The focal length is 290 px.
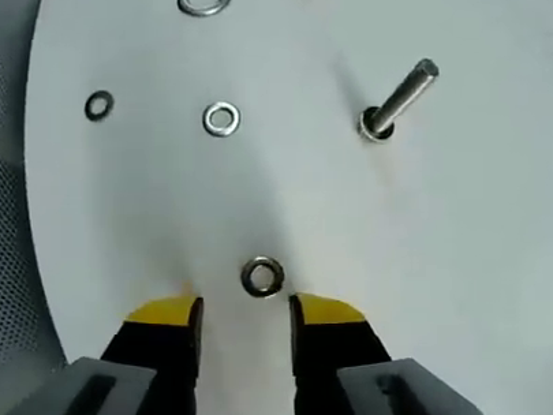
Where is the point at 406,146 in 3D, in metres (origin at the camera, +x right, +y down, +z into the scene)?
(0.075, -0.032, 0.150)

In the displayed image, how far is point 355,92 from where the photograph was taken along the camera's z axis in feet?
0.494

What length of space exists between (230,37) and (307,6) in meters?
0.060

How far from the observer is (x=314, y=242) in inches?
5.44

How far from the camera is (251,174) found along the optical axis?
0.139 metres

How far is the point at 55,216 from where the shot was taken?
12.5cm

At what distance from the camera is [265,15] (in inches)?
6.00

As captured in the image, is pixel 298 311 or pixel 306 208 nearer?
pixel 298 311

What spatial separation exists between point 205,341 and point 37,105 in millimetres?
177

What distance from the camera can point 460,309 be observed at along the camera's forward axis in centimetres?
14.3

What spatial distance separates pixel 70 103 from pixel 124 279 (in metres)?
0.111

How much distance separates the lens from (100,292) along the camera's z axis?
0.405 ft

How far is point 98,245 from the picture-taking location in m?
0.126

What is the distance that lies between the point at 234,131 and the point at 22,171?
15.6 centimetres

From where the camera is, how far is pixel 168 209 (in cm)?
13.3

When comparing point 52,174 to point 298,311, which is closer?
point 298,311

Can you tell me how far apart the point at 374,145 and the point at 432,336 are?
0.381ft

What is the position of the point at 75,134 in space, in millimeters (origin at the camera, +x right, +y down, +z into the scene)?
(-114, -39, 131)

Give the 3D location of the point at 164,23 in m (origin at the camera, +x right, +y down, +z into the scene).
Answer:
(-0.068, -0.116, 0.145)

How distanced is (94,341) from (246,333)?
0.081 m

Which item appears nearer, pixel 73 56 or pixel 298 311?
pixel 298 311
